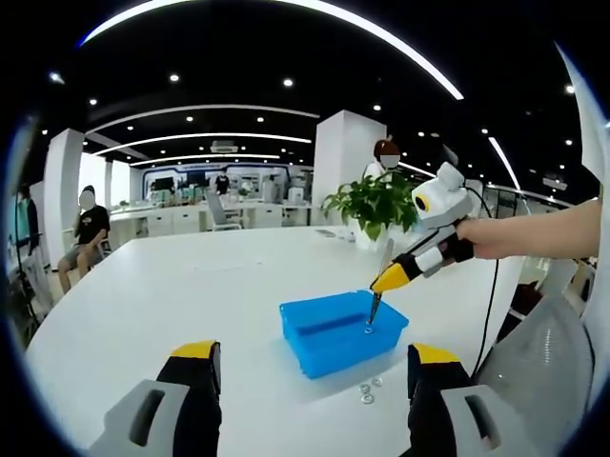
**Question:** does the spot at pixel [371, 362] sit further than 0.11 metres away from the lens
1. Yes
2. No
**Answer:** 1

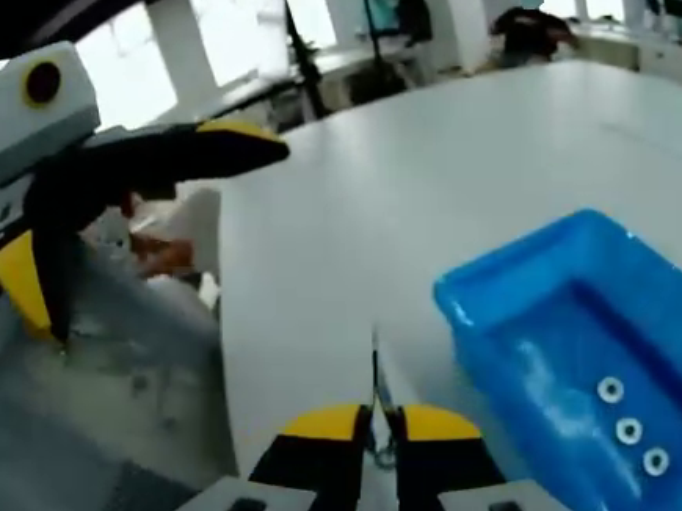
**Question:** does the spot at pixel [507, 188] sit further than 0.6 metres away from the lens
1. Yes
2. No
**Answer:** 2

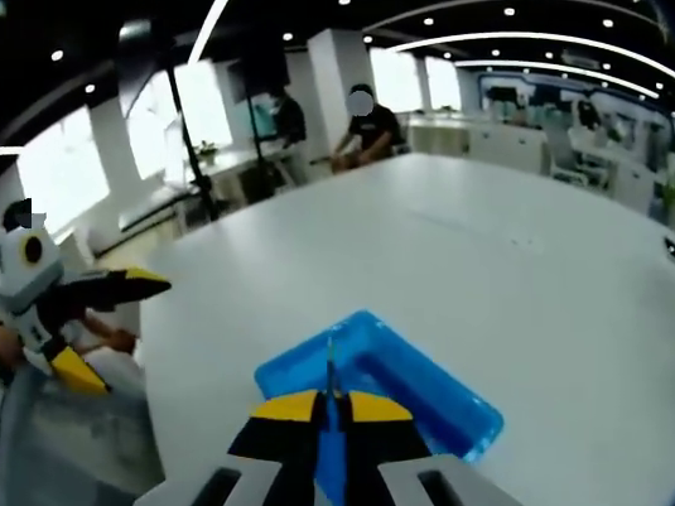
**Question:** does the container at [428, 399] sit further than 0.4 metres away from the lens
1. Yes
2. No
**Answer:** 2

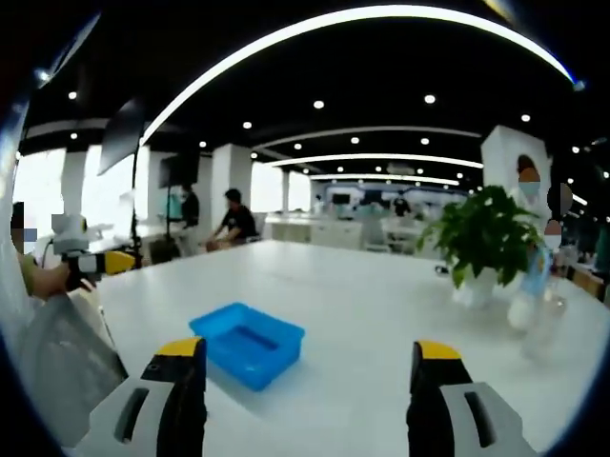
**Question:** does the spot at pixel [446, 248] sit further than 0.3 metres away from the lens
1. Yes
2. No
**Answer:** 1

